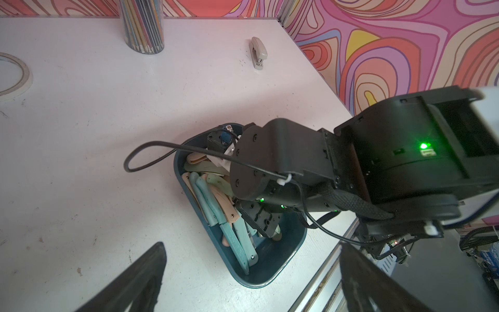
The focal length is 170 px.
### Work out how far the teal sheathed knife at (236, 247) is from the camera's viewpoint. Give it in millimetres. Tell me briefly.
Maybe 294 mm.

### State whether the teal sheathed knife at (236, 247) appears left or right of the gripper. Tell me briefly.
Left, judging by the image.

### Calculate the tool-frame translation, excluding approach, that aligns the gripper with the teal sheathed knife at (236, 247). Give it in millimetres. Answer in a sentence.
It's 22 mm to the left and 178 mm down in the gripper's frame.

